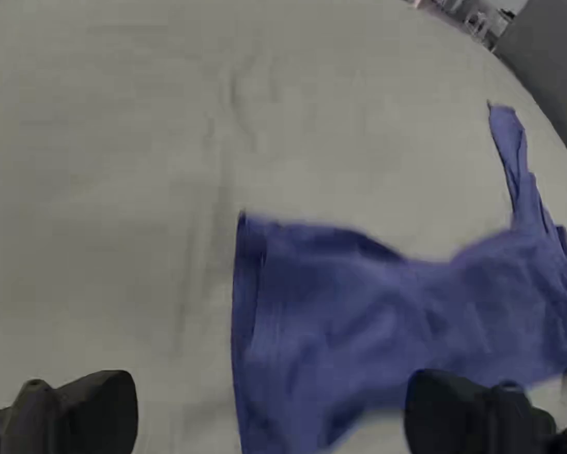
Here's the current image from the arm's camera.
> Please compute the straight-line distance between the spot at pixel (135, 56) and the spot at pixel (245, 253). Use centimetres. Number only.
28.6
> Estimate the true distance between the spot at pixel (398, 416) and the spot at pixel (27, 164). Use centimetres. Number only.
36.1
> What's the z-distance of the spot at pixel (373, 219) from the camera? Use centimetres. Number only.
25.2
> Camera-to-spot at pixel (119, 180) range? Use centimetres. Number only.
20.5
